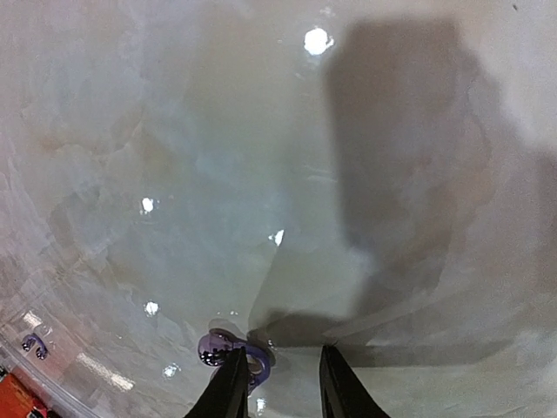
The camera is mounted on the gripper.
Prompt: Is my end effector aligned on the earbud at pixel (x=219, y=349) inside 5 centimetres? Answer yes or no.
Response: Yes

Prompt: From the tips of the fingers, how far forward along the approach axis is the earbud at pixel (x=219, y=349)?
Response: 0.8 centimetres

